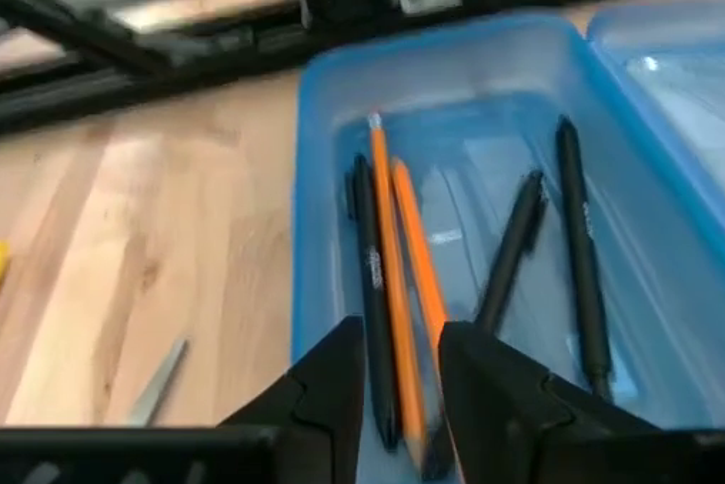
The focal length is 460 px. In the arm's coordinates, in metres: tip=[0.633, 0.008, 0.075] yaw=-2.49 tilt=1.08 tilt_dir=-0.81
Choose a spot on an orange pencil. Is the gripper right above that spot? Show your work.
Orange pencil: pixel (404, 344)
Going straight down, the gripper lands at: (425, 421)
Error right in the image ≈ -0.005 m
Error up in the image ≈ 0.028 m
Image right, in the arm's axes = (cos(yaw), sin(yaw)) = (cos(-2.49), sin(-2.49)) = (-0.795, -0.606)
Image up, in the arm's axes = (-sin(yaw), cos(yaw)) = (0.606, -0.795)
Move = error right × image right + error up × image up = -0.005 × (-0.795, -0.606) + 0.028 × (0.606, -0.795) = (0.021, -0.019) m
Goal = tip + move = (0.633, 0.008) + (0.021, -0.019) = (0.654, -0.011) m
Length of the move = √(0.021² + (-0.019)²) = 0.028 m
Lined up (within 0.02 m)? 0.028 ≥ 0.02, so no
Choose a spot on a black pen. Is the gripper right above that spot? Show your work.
Black pen: pixel (363, 209)
Going straight down, the gripper lands at: (425, 421)
Error right in the image ≈ -0.019 m
Error up in the image ≈ 0.095 m
Image right, in the arm's axes = (cos(yaw), sin(yaw)) = (cos(-2.49), sin(-2.49)) = (-0.795, -0.606)
Image up, in the arm's axes = (-sin(yaw), cos(yaw)) = (0.606, -0.795)
Move = error right × image right + error up × image up = -0.019 × (-0.795, -0.606) + 0.095 × (0.606, -0.795) = (0.073, -0.064) m
Goal = tip + move = (0.633, 0.008) + (0.073, -0.064) = (0.706, -0.056) m
Length of the move = √(0.073² + (-0.064)²) = 0.097 m
Lined up (within 0.02 m)? 0.097 ≥ 0.02, so no
